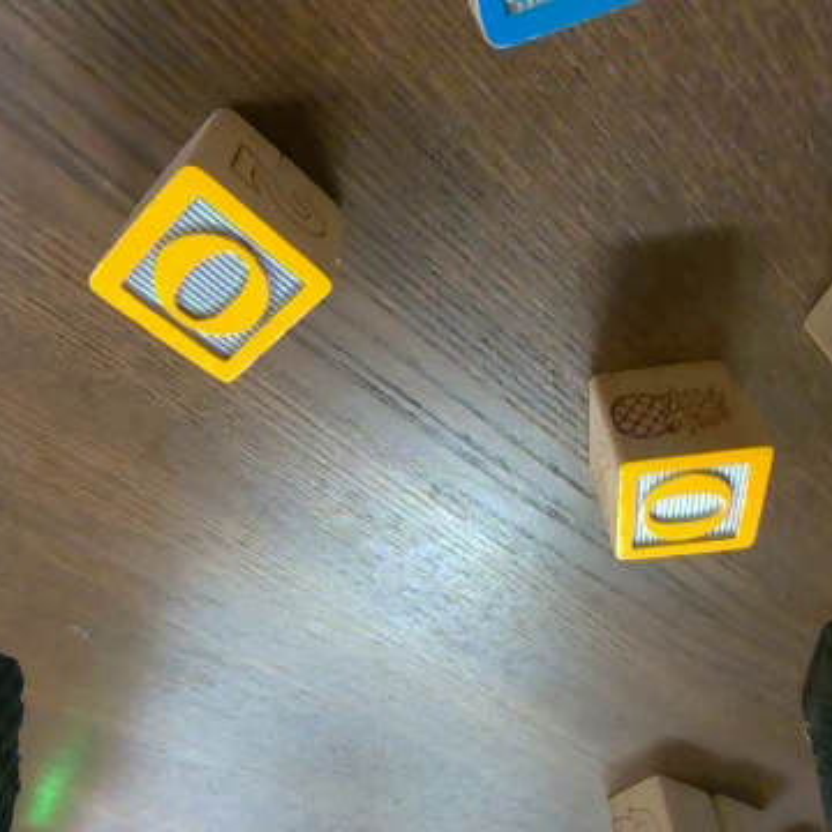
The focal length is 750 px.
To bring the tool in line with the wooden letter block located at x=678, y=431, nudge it right.
